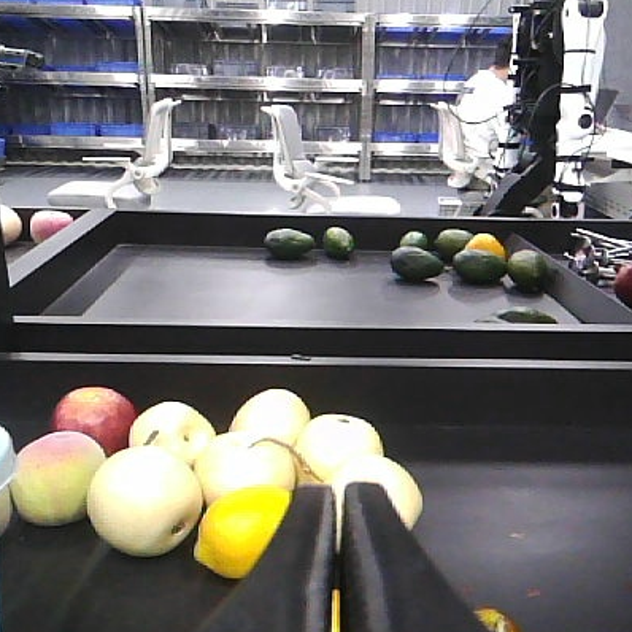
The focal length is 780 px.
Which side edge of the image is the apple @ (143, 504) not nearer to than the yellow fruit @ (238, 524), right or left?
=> right
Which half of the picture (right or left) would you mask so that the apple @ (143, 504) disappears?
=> left
